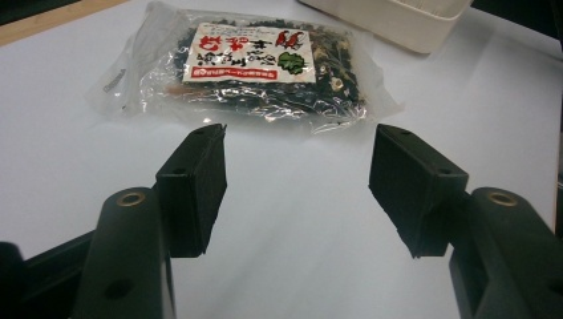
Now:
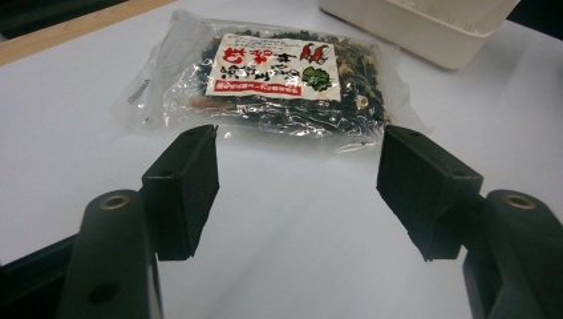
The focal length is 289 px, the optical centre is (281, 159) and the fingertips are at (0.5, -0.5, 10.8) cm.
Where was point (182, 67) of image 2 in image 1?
[158, 55]
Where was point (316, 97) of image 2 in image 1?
[292, 80]
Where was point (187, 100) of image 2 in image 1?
[164, 87]
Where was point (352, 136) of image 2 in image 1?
[328, 116]
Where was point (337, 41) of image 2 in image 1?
[312, 29]
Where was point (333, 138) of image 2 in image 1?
[310, 119]
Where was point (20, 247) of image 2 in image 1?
out of view
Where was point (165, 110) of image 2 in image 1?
[142, 97]
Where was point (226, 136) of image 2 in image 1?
[205, 120]
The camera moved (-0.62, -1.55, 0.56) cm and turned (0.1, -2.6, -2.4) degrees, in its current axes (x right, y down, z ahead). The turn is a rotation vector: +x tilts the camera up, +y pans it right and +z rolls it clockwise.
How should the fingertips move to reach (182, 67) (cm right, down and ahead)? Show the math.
Same point in image 1: (158, 55)
Lens distortion: small
Corrected for the turn = (158, 55) rotated by (-0.1, 2.6, 2.4) degrees = (178, 53)
Parallax in y = 53 - 67 = -14 px
Pixels from centre = 53 - 159 = -106 px
Depth = (focal length × move down - pixels from centre × move ahead) / parallax = (289 × (-1.55) - (-106) × 0.56) / (-14) = (-447.95 - (-59.36)) / (-14) = -388.59 / (-14) = 27.8 cm
Right of the camera ≈ -9.6 cm
Down from the camera ≈ -9.0 cm
Offset = (right, down, depth) - fingertips = (-9.6, -9.0, 27.8) - (0.5, -0.5, 10.8) = (-10.1, -8.5, 17.0) cm
Between the fingers? no
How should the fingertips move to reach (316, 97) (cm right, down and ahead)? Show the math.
Same point in image 1: (292, 80)
Lens distortion: small
Corrected for the turn = (292, 80) rotated by (-0.1, 2.6, 2.4) degrees = (308, 81)
Parallax in y = 81 - 97 = -16 px
Pixels from centre = 81 - 159 = -78 px
Depth = (focal length × move down - pixels from centre × move ahead) / parallax = (289 × (-1.55) - (-78) × 0.56) / (-16) = (-447.95 - (-43.68)) / (-16) = -404.27 / (-16) = 25.3 cm
Right of the camera = (x - centre x) × depth / focal length = (316 - 281) × 25.3 / 289 = 3.1 cm
Down from the camera = (y - centre y) × depth / focal length = (97 - 159) × 25.3 / 289 = -5.4 cm
Offset = (right, down, depth) - fingertips = (3.1, -5.4, 25.3) - (0.5, -0.5, 10.8) = (2.6, -4.9, 14.5) cm
Between the fingers? no
